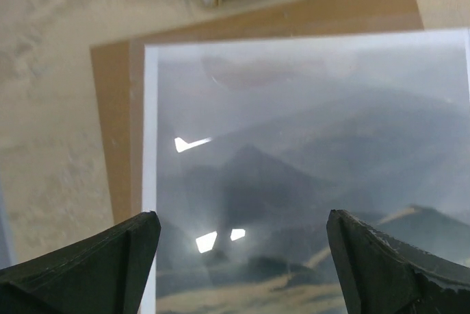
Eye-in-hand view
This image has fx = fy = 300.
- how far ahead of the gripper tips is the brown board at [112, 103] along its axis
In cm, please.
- 14.5 cm
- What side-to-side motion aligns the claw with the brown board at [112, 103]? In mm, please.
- 128 mm left
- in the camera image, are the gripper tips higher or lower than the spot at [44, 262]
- higher
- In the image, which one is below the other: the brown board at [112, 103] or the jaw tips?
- the jaw tips
